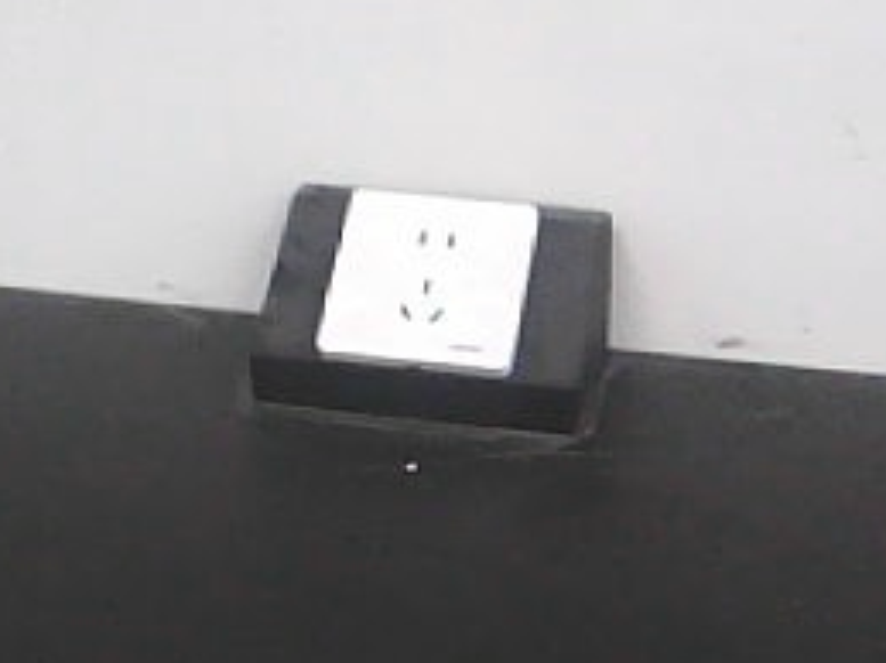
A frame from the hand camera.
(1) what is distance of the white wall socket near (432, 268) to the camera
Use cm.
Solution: About 73 cm.
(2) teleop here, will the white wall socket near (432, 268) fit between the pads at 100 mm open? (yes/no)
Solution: Yes.
